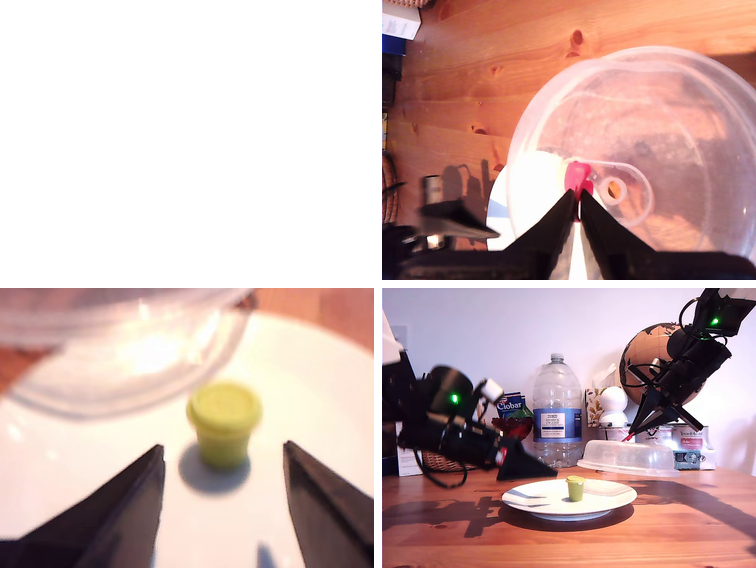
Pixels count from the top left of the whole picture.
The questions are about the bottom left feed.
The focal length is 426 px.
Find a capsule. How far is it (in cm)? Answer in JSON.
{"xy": [224, 423], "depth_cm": 16.5}
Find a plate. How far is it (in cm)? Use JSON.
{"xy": [354, 432], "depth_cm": 19.8}
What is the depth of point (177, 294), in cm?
21.0
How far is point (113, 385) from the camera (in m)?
0.220
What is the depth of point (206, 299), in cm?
21.3
